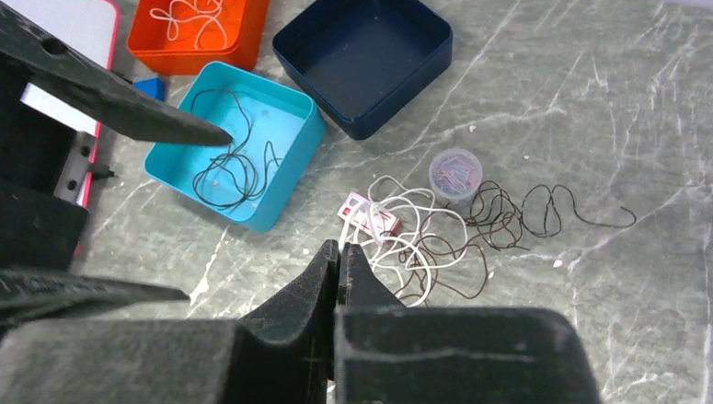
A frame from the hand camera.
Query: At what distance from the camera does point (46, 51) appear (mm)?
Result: 164
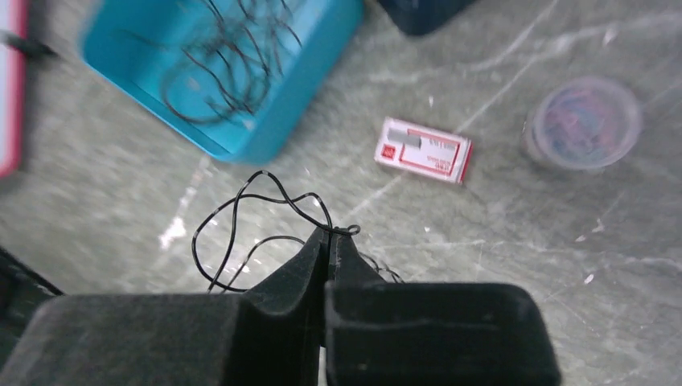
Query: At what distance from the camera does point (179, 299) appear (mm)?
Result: 34
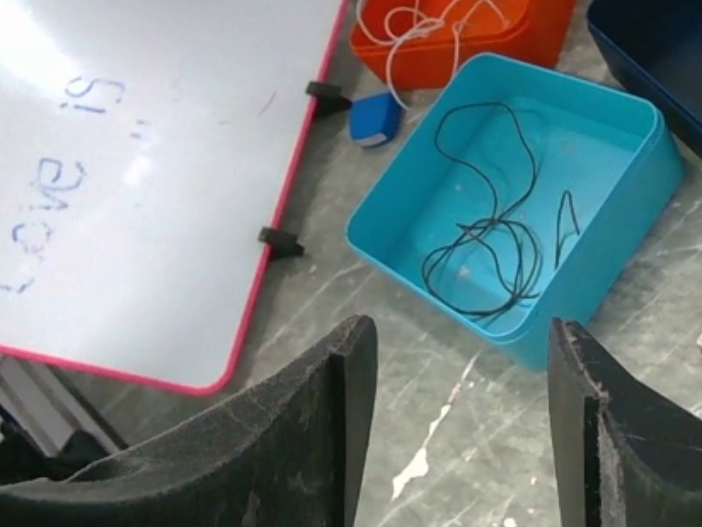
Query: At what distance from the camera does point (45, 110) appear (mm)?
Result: 686
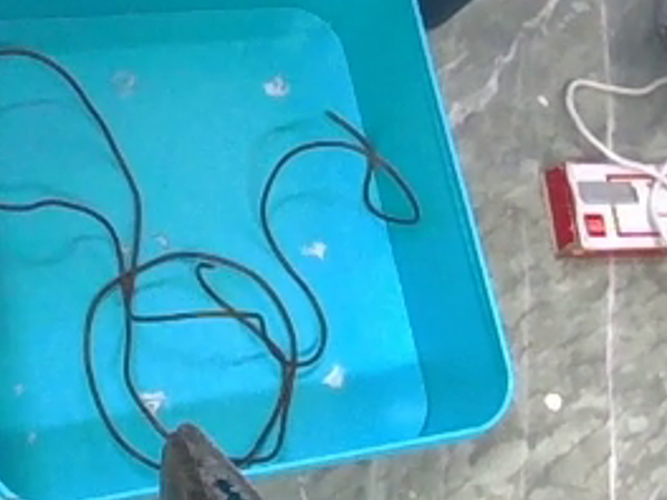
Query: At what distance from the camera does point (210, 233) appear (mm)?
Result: 411
